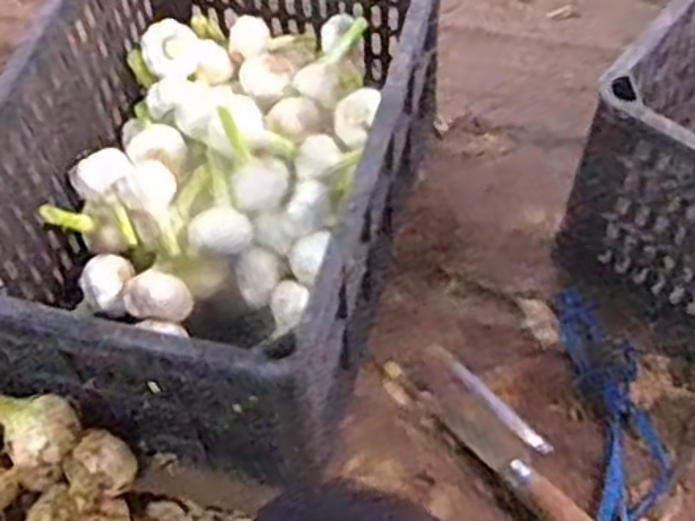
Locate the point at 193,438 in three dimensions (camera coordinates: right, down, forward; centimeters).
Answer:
(-12.9, 14.9, 77.4)

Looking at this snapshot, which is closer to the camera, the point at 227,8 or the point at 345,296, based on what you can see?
the point at 345,296

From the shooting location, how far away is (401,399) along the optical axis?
2.685 feet

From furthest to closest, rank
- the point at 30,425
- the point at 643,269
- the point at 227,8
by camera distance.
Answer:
the point at 227,8, the point at 643,269, the point at 30,425

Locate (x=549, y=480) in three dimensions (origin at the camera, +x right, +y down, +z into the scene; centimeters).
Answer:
(16.5, 18.1, 76.2)

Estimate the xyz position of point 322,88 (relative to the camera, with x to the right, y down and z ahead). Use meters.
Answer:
(-0.024, -0.161, 0.870)

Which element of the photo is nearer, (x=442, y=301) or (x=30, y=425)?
(x=30, y=425)

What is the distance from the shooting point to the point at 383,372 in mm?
843

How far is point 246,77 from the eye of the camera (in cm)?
90.7

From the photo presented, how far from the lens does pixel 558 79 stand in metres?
1.025

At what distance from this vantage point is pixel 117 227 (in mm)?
840

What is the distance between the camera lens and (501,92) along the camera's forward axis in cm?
102.5

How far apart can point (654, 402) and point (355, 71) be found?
1.427ft

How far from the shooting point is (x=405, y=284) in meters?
0.862

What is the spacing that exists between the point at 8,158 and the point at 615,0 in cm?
75.0

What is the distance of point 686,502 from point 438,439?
0.209m

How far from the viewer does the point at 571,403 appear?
809mm

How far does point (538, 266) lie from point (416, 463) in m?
0.210

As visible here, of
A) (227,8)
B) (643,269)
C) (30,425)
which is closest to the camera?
(30,425)

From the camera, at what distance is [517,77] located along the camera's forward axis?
1031 mm

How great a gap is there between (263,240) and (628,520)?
1.267 feet

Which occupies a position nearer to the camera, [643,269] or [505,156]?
[643,269]

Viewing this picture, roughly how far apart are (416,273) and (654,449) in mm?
258
